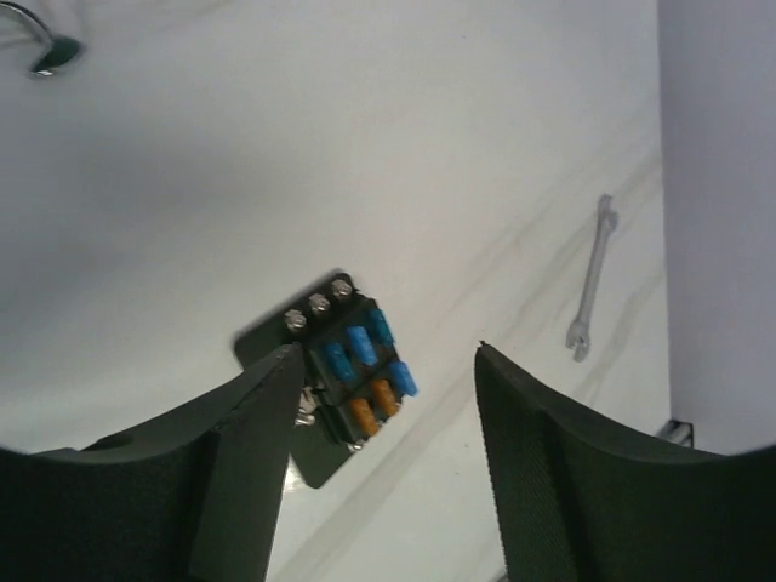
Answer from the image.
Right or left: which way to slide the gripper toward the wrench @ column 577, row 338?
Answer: right
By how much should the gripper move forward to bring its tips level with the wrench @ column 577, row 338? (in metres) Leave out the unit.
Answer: 0.153
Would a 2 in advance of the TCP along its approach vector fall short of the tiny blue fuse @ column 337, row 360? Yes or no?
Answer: No.
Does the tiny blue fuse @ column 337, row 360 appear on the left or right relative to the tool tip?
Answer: left
